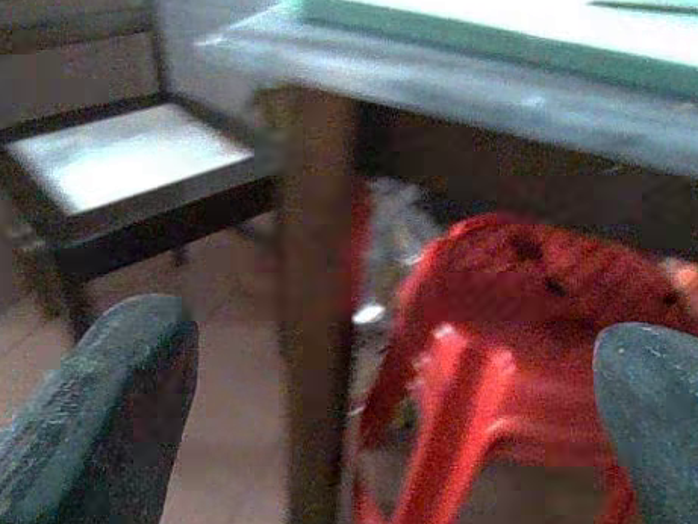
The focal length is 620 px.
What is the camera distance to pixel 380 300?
3.362ft

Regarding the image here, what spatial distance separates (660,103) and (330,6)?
23.0 cm

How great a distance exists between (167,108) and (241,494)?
0.629 meters

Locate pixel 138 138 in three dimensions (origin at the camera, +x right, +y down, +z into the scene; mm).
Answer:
(-318, -186, 948)

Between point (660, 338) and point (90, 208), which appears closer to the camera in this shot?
point (660, 338)

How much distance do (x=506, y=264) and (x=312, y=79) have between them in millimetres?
358

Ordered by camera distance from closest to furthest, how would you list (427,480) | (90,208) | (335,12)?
1. (335,12)
2. (427,480)
3. (90,208)

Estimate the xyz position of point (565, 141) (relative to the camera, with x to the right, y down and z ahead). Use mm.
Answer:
(125, -69, 358)

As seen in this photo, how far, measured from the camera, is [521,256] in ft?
2.294

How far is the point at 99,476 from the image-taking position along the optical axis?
65mm

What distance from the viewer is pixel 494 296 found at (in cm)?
63.0

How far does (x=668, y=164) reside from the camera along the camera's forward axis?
0.341 metres

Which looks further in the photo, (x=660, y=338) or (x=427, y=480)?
(x=427, y=480)

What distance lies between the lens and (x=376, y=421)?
937mm

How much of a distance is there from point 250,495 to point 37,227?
49.5 cm

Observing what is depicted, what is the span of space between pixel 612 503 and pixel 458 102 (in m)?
0.576

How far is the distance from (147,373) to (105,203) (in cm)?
80.0

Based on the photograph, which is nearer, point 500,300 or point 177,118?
point 500,300

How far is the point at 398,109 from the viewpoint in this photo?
1.420ft

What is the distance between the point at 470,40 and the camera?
1.372 feet

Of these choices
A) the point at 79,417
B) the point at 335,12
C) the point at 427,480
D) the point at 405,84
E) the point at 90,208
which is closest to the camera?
the point at 79,417

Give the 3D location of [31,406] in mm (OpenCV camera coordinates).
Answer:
(-36, 16, 68)

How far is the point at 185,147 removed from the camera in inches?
36.53
